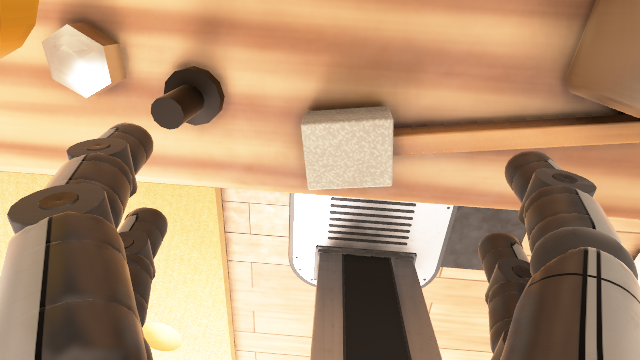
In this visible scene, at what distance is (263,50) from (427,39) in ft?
0.356

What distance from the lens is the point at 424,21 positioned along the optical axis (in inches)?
8.44

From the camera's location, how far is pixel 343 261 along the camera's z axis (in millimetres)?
946

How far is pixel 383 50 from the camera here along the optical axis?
0.733 ft

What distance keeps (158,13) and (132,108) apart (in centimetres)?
7.2

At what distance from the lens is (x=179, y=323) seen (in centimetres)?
152.5

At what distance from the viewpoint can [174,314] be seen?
1499 mm

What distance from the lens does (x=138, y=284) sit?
0.106 m

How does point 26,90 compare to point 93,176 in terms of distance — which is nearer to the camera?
point 93,176

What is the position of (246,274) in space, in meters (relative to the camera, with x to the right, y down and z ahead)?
(-0.304, 0.390, 1.392)

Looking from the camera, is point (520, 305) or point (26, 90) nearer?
point (520, 305)

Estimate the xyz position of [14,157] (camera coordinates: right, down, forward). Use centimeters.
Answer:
(-24.9, -1.8, 27.5)

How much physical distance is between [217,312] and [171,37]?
146.7cm

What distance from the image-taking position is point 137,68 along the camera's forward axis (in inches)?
9.33

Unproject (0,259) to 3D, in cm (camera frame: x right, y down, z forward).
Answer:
(-132.6, 33.0, 139.8)

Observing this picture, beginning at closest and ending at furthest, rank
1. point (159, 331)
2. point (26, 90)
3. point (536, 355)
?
point (536, 355), point (26, 90), point (159, 331)

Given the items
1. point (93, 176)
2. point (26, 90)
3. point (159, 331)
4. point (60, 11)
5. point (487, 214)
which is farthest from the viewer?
point (159, 331)

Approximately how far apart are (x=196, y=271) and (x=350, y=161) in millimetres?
1317

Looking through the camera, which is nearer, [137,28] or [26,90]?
[137,28]

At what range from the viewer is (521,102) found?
9.23 inches

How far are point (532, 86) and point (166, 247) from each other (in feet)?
4.481

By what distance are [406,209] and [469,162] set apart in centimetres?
67.9

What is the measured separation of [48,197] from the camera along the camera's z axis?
0.074 m
